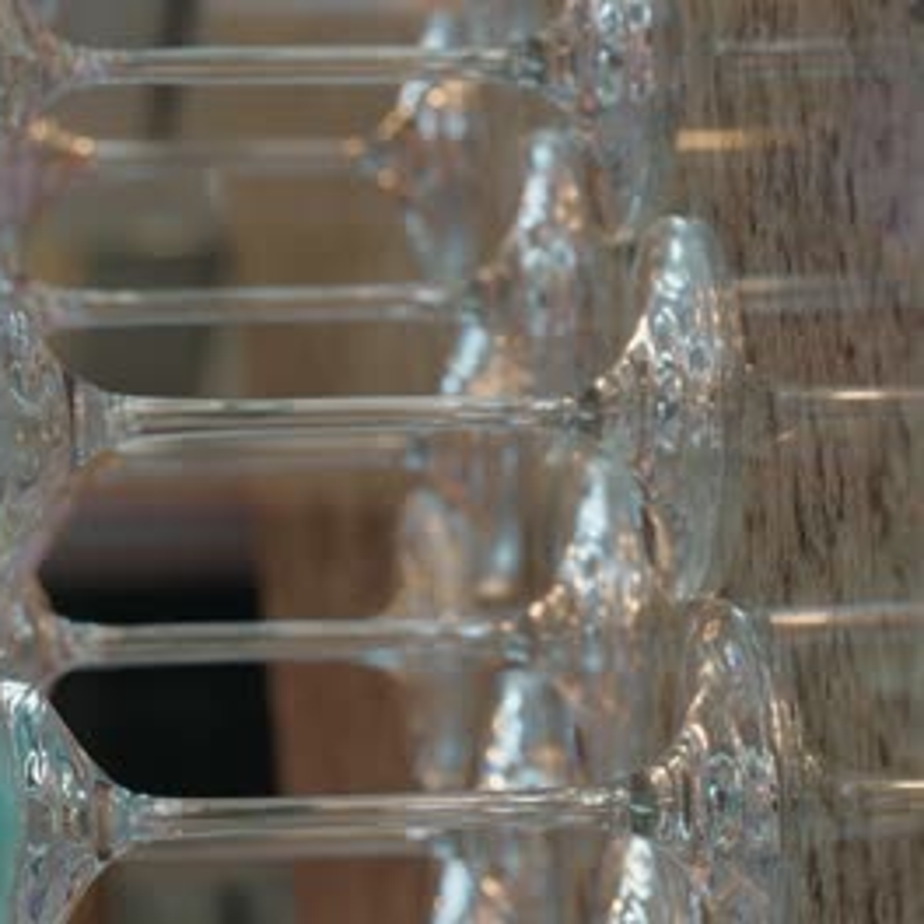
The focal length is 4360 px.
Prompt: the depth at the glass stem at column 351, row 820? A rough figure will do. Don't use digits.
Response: sixty-nine centimetres

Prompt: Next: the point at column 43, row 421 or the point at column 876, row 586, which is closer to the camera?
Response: the point at column 876, row 586

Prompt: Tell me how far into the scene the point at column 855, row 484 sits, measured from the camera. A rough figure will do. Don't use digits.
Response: sixty centimetres

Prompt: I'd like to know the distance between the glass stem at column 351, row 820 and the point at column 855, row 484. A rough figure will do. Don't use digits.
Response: twelve centimetres

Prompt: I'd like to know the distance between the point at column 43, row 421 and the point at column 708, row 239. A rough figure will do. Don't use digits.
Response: eleven centimetres

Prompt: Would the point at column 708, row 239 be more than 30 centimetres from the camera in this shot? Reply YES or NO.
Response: YES

